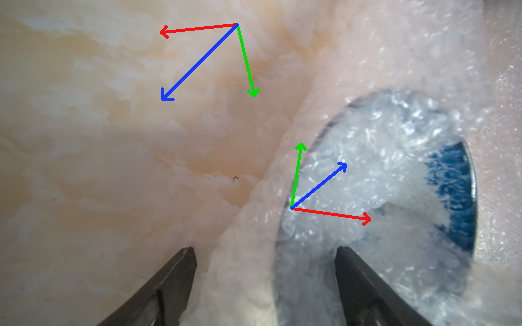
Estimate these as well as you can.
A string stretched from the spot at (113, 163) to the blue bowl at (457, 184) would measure 16.9 centimetres.
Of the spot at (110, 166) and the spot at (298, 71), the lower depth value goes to the spot at (110, 166).
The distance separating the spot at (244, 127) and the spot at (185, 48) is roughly 4.9 centimetres.
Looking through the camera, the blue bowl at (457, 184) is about 9.3 centimetres away.
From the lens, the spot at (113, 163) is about 8.5 centimetres away.
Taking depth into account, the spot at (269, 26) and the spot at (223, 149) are 7.6 centimetres apart.
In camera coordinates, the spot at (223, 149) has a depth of 10.2 centimetres.
